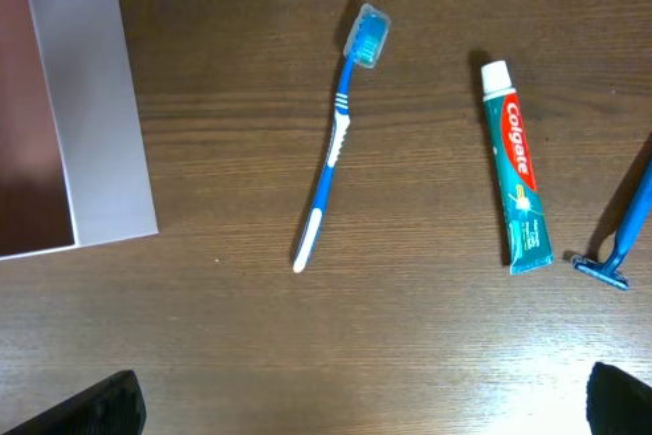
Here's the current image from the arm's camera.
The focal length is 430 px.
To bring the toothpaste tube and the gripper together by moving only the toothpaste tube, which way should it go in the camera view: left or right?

Left

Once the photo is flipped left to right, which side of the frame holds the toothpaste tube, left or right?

Left

